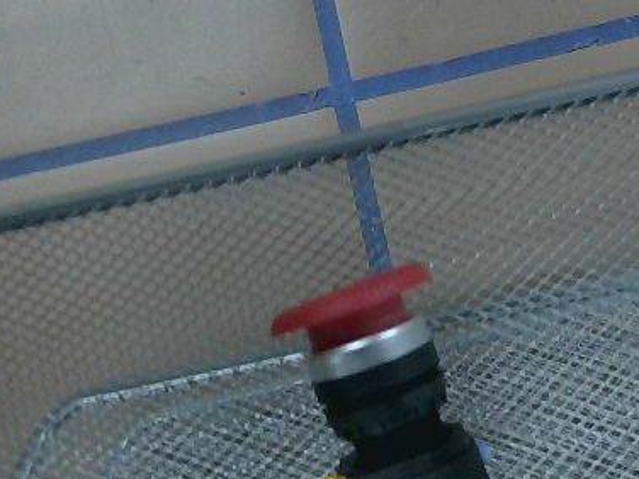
lens-to-point at 500,284 distance: 35.1 cm
the point at 344,308 distance to camera: 24.5 cm
camera range to the point at 284,116: 37.0 cm
